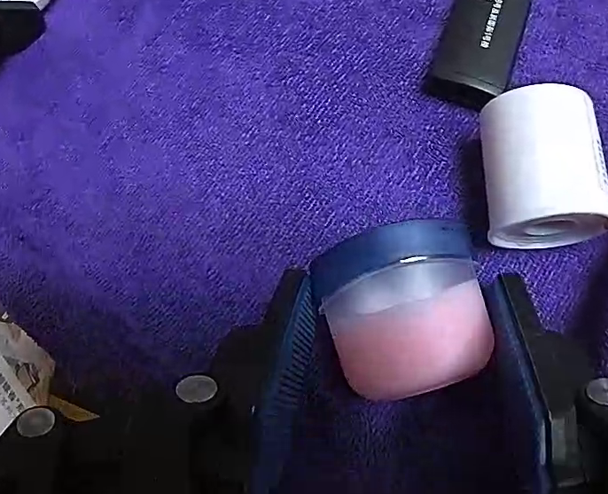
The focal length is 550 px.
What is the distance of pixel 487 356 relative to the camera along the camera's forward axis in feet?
0.355

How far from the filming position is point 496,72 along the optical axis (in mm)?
127

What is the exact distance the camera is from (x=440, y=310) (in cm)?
10.7

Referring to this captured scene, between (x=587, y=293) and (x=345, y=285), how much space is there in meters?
0.058

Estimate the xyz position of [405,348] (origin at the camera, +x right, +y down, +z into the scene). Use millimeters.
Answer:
(19, 20, 106)

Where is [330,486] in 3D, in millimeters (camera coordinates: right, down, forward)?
(4, 56, 120)

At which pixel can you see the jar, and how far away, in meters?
(409, 325), 0.106 meters

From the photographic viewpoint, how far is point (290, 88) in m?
0.146

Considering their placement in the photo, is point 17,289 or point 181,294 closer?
point 17,289

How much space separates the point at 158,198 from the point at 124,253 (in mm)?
18

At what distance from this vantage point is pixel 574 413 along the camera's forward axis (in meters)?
0.073

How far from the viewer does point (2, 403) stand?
5.61 inches

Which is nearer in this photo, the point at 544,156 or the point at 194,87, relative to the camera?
the point at 544,156

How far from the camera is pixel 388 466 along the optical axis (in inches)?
4.66

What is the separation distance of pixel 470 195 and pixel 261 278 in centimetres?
5.5

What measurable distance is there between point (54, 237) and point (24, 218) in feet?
0.046

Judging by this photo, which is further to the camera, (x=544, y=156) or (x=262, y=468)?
(x=544, y=156)

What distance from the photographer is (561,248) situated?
0.122 metres
